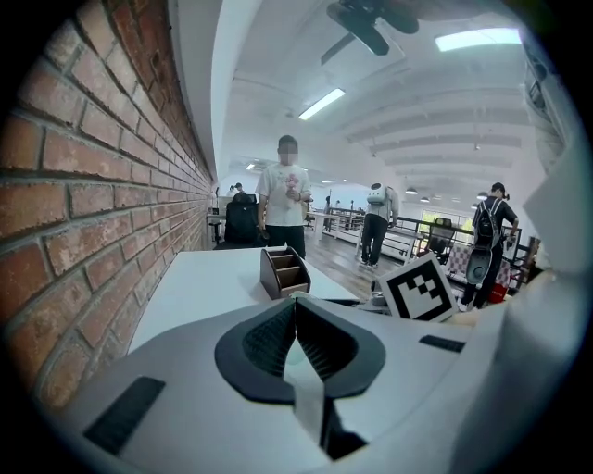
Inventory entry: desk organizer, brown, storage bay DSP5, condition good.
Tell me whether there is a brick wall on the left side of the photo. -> Yes, there is.
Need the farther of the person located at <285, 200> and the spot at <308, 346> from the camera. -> Depth comparison of the person located at <285, 200> and the spot at <308, 346>: the farther is the person located at <285, 200>.
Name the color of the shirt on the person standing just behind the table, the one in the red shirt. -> The shirt is white, not red.
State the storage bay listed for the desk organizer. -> DSP5
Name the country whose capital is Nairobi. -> Kenya
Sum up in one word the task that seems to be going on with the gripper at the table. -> Manipulation
